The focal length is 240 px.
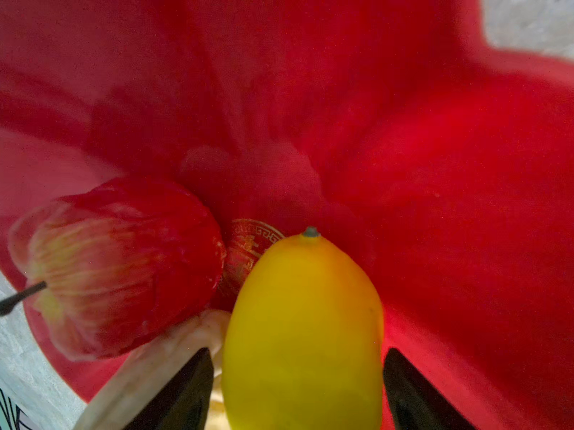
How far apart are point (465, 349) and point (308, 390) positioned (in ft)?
0.183

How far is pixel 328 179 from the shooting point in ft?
0.335

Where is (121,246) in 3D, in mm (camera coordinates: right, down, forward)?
(-53, 10, 80)

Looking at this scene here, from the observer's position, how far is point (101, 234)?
7.9cm

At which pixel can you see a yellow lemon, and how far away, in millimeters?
(304,327), 70 millimeters

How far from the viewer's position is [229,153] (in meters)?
0.117

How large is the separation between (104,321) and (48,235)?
0.100ft

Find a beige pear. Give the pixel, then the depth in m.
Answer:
(152, 357), 0.101 m

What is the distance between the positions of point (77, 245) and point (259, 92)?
0.076 meters

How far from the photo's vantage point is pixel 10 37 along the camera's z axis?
8.4 cm

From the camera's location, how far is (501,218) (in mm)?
60

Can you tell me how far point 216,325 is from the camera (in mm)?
119

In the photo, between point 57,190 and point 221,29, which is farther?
point 57,190

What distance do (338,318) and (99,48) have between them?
0.114 m

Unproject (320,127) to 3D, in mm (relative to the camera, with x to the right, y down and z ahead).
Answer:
(13, -30, 88)

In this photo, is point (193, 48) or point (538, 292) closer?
point (538, 292)

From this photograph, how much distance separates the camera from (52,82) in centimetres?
9.4

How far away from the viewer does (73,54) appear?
8.8 cm

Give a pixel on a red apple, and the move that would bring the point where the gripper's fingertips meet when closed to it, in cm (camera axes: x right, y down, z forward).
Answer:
(122, 263), offset (-5.6, -3.8, -1.3)

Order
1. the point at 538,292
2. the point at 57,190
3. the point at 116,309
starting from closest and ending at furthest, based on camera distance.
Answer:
the point at 538,292 → the point at 116,309 → the point at 57,190
